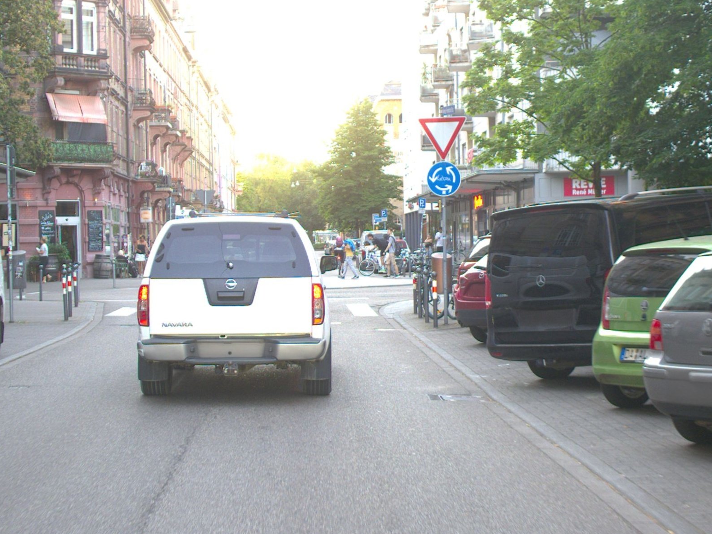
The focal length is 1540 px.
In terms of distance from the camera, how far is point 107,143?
60.4 m

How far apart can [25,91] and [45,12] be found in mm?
3042

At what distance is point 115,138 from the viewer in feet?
199

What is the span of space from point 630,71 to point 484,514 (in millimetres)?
16830

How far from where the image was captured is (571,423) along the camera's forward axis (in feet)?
42.6

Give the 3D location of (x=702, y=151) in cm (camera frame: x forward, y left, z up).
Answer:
(2451, -550, 182)

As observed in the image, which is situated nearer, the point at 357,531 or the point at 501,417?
the point at 357,531

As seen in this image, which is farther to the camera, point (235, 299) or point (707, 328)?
point (235, 299)

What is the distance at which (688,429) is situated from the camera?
11.0 metres

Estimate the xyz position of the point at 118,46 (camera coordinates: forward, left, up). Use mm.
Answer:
(60826, 9364, 8661)

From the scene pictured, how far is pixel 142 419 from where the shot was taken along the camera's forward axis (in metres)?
13.3

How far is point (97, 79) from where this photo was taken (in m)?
61.0

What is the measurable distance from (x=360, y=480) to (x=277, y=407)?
4.55m

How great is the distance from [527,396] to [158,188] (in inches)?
2380

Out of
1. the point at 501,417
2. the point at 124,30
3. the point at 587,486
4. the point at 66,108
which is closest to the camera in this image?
the point at 587,486

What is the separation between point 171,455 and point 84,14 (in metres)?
50.9

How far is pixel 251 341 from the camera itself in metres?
14.0

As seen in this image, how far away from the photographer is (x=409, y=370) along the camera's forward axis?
18364mm

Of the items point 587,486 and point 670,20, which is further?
point 670,20

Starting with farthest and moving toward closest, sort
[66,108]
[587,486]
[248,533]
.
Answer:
1. [66,108]
2. [587,486]
3. [248,533]

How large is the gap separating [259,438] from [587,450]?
8.32 feet

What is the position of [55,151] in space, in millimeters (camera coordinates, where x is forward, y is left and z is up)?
(55622, 10837, 4150)

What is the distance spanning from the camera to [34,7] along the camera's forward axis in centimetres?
5306
